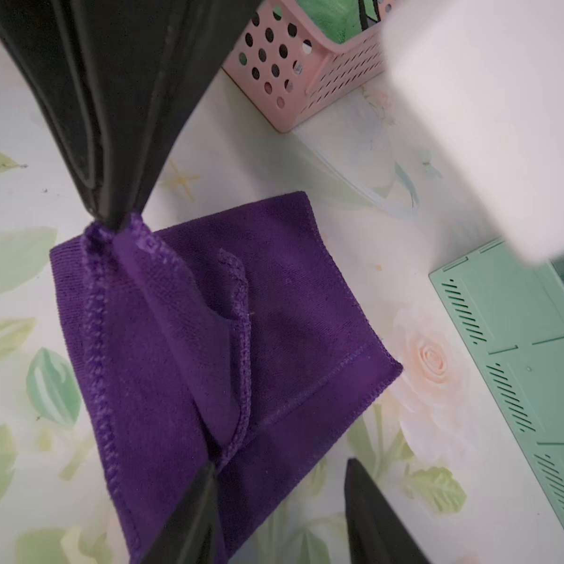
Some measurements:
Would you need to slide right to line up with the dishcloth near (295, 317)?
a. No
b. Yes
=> b
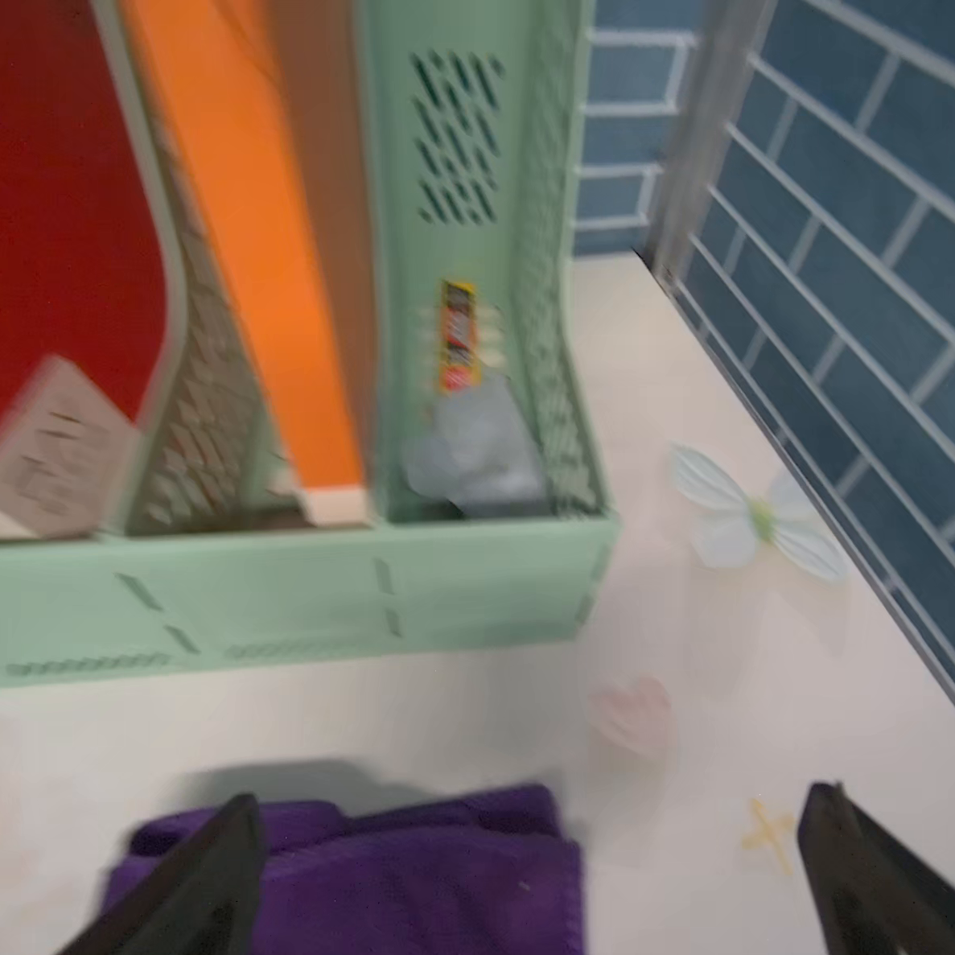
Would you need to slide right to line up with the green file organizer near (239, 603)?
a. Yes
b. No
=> b
